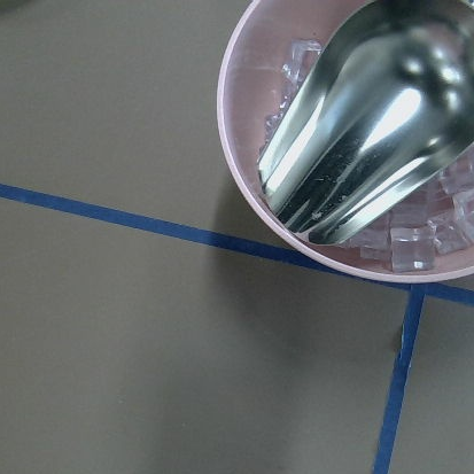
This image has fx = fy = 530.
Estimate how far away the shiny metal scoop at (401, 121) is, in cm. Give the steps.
Real span ~ 9.5 cm
Opposite edges: (326, 46), (445, 165)
Apparent span = sqrt((445 - 326)**2 + (165 - 46)**2) = 168 px
Depth = focal length * real span / apparent span = 530 * 9.5 / 168 = 30.0 cm
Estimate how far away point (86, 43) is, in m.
0.406
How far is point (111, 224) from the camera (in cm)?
38.3
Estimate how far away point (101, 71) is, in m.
0.402
